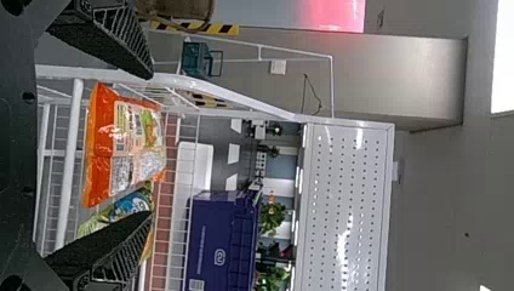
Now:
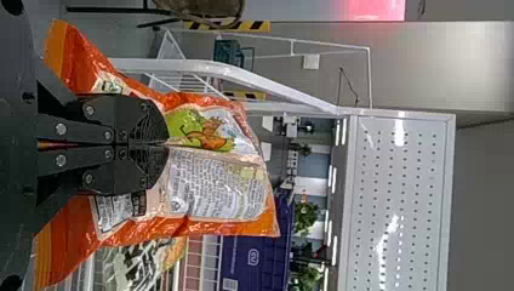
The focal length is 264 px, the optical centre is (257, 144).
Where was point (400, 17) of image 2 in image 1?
[360, 29]
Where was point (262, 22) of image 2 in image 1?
[231, 26]
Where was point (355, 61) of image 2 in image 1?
[319, 68]
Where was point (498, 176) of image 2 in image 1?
[442, 176]
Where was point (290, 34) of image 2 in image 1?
[257, 40]
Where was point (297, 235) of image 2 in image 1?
[265, 236]
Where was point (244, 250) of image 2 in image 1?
[210, 250]
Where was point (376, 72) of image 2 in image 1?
[338, 79]
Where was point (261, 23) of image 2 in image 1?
[230, 27]
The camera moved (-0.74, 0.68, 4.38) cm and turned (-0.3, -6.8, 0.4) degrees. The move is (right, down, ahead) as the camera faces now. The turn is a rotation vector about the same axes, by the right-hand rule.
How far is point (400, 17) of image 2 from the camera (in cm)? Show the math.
Match in image 1: (360, 29)
Lens distortion: small
Without the rotation = (360, 29) rotated by (0.3, 6.8, -0.4) degrees = (397, 20)
Shift in x = 397 - 400 = -3 px, too small to triangulate
Depth ≈ 213.8 cm
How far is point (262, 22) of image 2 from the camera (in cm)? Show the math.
Match in image 1: (231, 26)
Lens distortion: small
Without the rotation = (231, 26) rotated by (0.3, 6.8, -0.4) degrees = (262, 25)
Shift in y = 25 - 22 = 3 px, too small to triangulate
Depth ≈ 229.6 cm
